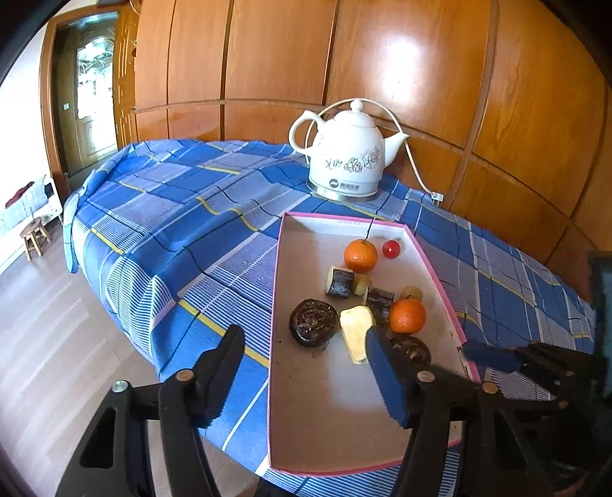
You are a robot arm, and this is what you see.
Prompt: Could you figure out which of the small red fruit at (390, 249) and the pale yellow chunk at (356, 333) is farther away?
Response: The small red fruit

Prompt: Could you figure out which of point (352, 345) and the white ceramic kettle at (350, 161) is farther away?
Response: The white ceramic kettle at (350, 161)

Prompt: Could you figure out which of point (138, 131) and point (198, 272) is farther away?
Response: Point (138, 131)

